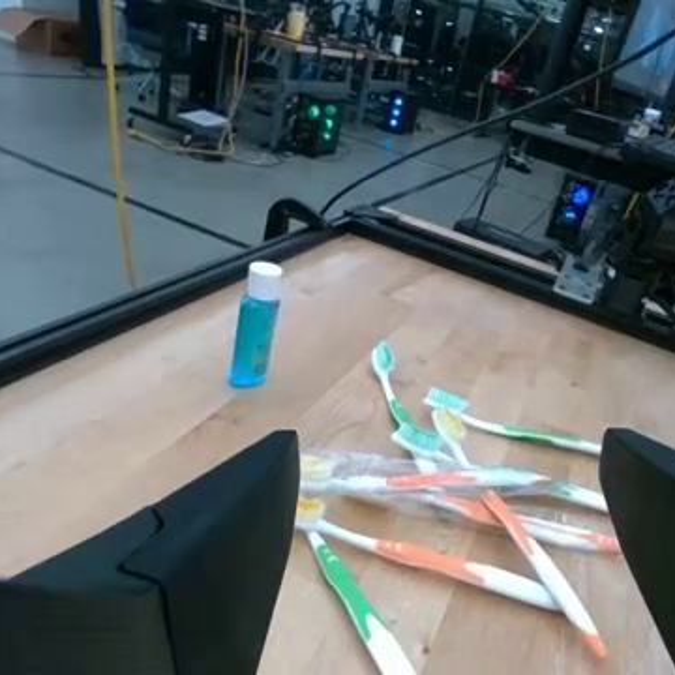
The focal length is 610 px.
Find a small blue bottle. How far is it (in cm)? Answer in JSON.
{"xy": [263, 287], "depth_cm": 41.4}
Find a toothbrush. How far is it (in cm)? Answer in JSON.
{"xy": [480, 574], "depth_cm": 32.8}
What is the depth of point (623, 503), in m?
0.097
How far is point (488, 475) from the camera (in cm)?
38.0
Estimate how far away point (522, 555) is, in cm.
35.7
